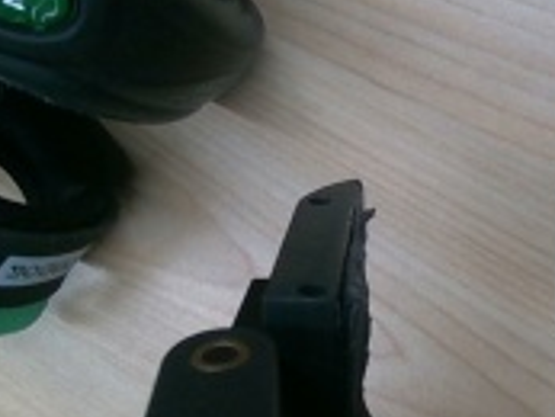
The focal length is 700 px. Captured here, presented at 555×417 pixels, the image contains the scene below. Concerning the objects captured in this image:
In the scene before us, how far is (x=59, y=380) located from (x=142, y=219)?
0.046 meters

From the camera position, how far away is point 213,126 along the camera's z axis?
0.179m

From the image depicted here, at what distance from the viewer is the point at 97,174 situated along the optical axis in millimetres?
175

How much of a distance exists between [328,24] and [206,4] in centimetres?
4.7

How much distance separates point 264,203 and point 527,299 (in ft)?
0.220

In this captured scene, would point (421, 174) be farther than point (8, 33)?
Yes

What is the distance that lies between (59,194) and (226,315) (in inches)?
1.87

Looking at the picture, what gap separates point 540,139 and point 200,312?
0.092 metres

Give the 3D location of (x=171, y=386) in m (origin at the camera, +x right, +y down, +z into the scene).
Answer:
(-0.009, 0.017, 0.068)

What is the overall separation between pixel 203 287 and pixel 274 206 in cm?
2.7

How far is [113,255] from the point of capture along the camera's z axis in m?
0.186

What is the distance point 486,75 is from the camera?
15.8 centimetres

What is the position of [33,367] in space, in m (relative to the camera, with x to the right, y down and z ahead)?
(-0.060, 0.040, 0.192)

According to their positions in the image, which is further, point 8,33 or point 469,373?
point 469,373

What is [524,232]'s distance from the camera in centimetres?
15.4

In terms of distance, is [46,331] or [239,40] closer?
[239,40]

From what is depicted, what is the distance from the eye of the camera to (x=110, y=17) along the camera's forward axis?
0.120 metres

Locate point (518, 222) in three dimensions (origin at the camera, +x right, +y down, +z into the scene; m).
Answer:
(0.055, 0.003, 0.155)

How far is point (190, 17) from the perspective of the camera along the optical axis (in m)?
0.128

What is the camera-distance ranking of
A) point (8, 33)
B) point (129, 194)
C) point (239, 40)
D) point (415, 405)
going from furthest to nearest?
point (129, 194)
point (415, 405)
point (239, 40)
point (8, 33)

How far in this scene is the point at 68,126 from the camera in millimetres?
176

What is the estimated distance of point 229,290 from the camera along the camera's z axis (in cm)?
17.6

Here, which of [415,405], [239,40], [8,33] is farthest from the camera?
[415,405]
